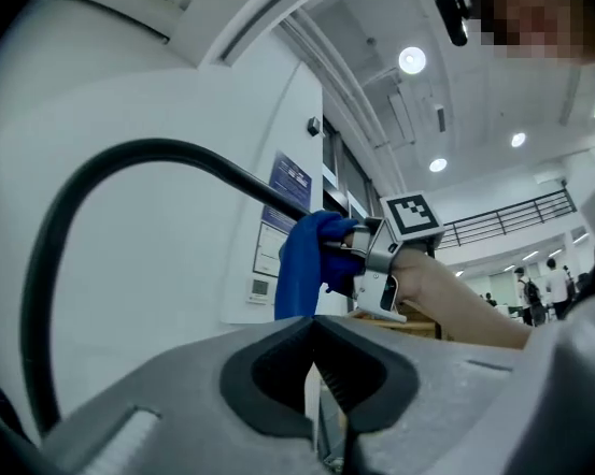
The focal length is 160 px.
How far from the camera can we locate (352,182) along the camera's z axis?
318.9 centimetres

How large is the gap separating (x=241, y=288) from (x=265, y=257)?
151 mm

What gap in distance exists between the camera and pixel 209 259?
0.503m

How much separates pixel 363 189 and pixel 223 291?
392.4 centimetres

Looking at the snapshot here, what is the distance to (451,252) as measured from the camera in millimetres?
3466

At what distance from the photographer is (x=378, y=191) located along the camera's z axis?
4.269 m

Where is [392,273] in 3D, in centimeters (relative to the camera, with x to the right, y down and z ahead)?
(11.3, 4.3, 17.3)

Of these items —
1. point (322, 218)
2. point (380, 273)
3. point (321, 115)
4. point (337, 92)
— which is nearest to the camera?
point (380, 273)

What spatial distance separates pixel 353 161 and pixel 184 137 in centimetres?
365.0

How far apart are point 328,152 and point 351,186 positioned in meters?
0.842

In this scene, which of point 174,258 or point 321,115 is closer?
point 174,258

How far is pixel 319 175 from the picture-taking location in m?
1.129

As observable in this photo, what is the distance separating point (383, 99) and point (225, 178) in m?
4.266

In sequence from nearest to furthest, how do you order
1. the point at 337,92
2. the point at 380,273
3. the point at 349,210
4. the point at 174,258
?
the point at 380,273 < the point at 174,258 < the point at 349,210 < the point at 337,92

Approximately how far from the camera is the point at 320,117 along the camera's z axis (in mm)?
1474

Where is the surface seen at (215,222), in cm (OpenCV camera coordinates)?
(-28.3, -5.0, 53.8)

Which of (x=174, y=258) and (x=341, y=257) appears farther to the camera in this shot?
(x=174, y=258)

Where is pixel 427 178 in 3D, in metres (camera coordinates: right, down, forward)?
(4.193, -1.955, 4.178)

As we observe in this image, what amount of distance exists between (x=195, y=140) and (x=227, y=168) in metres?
0.556

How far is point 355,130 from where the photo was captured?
2.842m

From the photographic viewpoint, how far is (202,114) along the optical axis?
0.553 meters

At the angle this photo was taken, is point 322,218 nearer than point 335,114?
Yes

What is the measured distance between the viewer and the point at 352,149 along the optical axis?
3.237 meters
